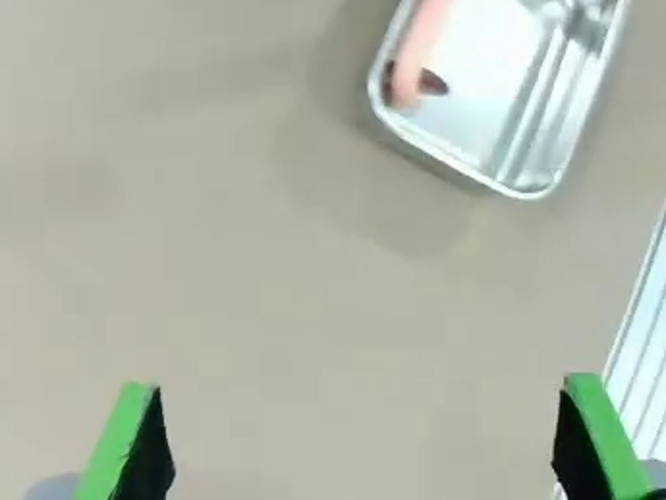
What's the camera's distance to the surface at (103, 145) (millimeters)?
It's roughly 374 millimeters from the lens.
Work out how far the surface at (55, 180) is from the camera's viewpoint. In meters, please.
Close to 0.37 meters.
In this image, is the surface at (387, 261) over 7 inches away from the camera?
yes
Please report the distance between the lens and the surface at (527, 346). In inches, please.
17 inches or so.
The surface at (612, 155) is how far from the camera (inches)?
About 18 inches from the camera.
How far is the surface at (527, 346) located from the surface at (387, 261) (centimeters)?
Roughly 11 centimeters.
